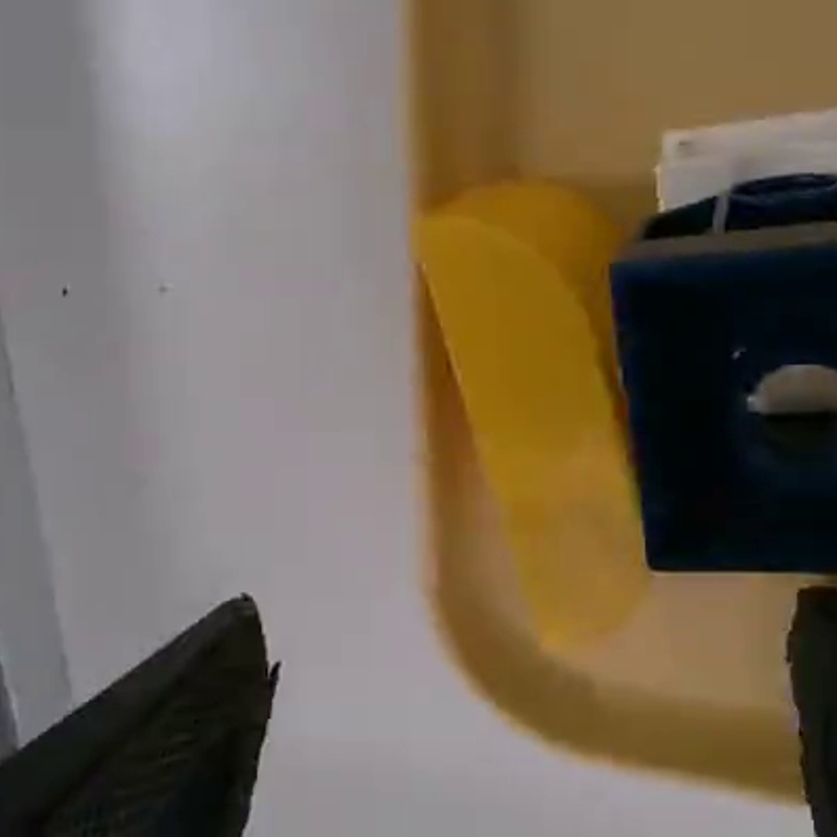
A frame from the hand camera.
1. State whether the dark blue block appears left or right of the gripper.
Right
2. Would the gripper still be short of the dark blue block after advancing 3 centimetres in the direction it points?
No
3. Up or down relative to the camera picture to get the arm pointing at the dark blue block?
Up
